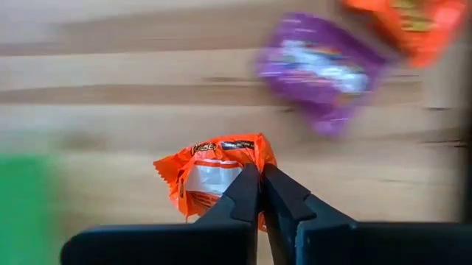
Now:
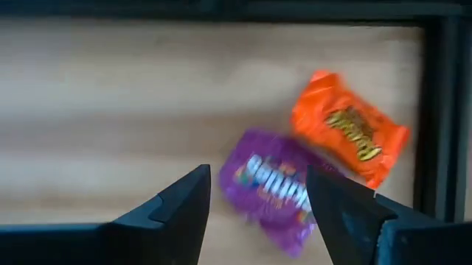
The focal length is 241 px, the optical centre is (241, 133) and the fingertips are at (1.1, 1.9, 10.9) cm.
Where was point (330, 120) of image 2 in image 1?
out of view
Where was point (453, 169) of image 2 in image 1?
out of view
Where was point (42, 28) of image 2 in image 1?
out of view
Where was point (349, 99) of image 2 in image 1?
out of view
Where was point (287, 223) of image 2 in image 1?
[329, 106]
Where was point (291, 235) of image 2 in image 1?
[333, 119]
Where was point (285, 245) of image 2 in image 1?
[326, 131]
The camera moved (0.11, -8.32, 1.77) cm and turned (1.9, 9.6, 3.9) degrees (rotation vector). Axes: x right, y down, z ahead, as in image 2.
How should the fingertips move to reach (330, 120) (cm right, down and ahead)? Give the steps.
Same point in image 1: out of view, so can't triangulate
Depth by eye ≈ 16.7 cm
Right of the camera = (x - centre x) · depth / focal length = (330 - 241) · 16.7 / 241 = 6.2 cm
Down from the camera = (y - centre y) · depth / focal length = (120 - 133) · 16.7 / 241 = -0.9 cm
Offset = (right, down, depth) - fingertips = (6.2, -0.9, 16.7) - (1.1, 1.9, 10.9) = (5.1, -2.8, 5.8) cm
Between the fingers? no
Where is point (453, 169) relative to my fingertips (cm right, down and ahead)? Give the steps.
Same point in image 1: out of view, so can't triangulate
Depth by eye ≈ 16.4 cm
Right of the camera ≈ 14.6 cm
Down from the camera ≈ 2.5 cm
Offset = (right, down, depth) - fingertips = (14.6, 2.5, 16.4) - (1.1, 1.9, 10.9) = (13.5, 0.6, 5.5) cm
Between the fingers? no
